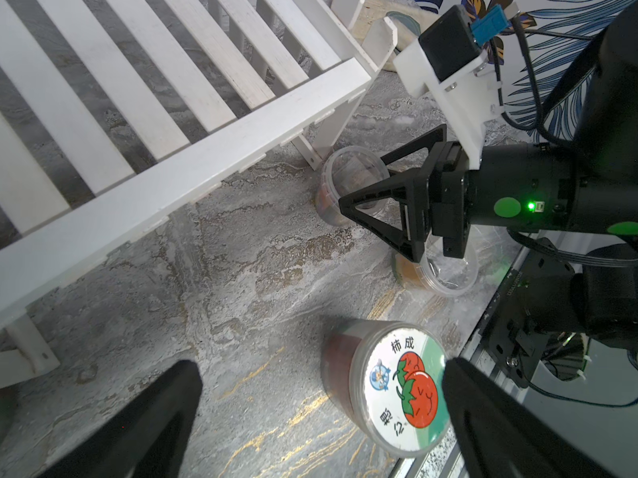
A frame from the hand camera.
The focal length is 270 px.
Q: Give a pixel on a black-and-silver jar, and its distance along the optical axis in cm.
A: I can't tell, because I don't see any black-and-silver jar.
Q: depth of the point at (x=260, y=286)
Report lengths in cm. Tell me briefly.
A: Looks like 27.0 cm.
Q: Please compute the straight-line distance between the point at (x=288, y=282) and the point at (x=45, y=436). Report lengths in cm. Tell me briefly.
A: That's roughly 20.5 cm.
